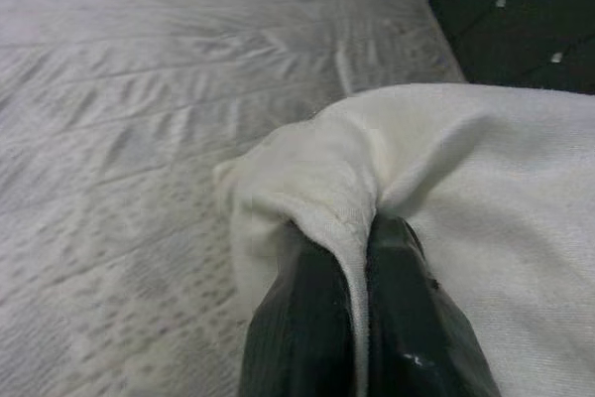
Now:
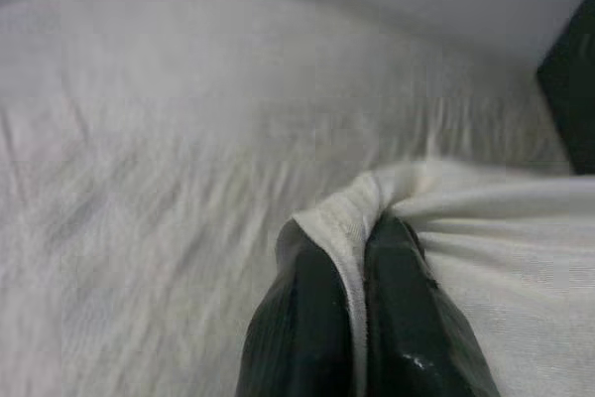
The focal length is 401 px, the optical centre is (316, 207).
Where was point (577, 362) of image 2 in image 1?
moved
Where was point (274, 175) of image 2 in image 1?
[193, 82]
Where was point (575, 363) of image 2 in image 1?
moved
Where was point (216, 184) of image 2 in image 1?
[135, 90]
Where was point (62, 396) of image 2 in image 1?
[5, 275]
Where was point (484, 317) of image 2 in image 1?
moved
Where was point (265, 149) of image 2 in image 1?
[180, 61]
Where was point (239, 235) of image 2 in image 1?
[166, 133]
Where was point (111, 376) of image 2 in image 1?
[55, 255]
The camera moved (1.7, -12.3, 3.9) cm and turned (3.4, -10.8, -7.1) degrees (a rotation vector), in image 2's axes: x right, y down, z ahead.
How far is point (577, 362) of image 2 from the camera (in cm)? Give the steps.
Match in image 1: it moved, so can't triangulate
Estimated depth ≈ 7.3 cm
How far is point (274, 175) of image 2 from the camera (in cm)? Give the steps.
Match in image 1: (193, 82)
Lens distortion: small
With the camera's turn undone = (193, 82) rotated by (-3.4, 10.8, 7.1) degrees = (287, 103)
Shift in y = 103 - 175 = -72 px
Pixels from centre = 103 - 207 = -104 px
Depth = (focal length * move down - pixels from centre * move ahead) / shift = (401 * (-12.3) - (-104) * 3.9) / (-72) = (-4932.3 - (-405.6)) / (-72) = -4526.7 / (-72) = 62.9 cm
